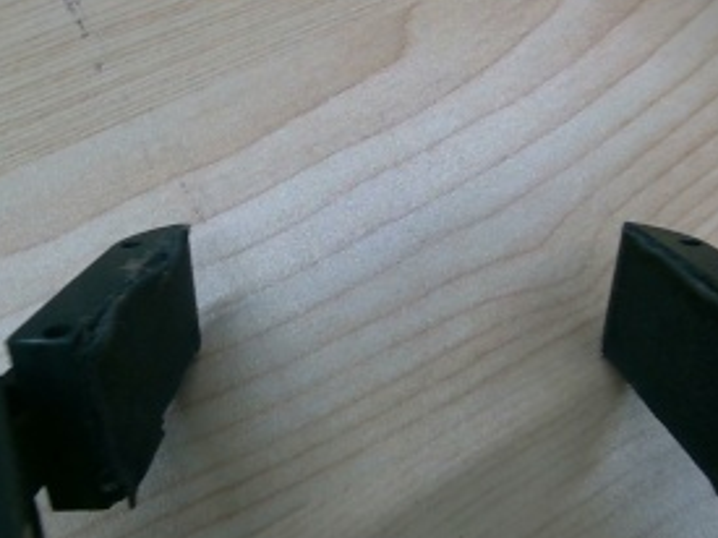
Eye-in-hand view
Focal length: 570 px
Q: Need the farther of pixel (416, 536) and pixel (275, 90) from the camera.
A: pixel (275, 90)
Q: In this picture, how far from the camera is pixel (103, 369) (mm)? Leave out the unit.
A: 64
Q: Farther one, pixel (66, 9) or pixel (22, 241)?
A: pixel (66, 9)
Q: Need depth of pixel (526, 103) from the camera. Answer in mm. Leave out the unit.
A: 124
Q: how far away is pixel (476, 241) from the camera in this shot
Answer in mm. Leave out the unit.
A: 110
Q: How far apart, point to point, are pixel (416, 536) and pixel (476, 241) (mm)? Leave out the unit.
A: 54
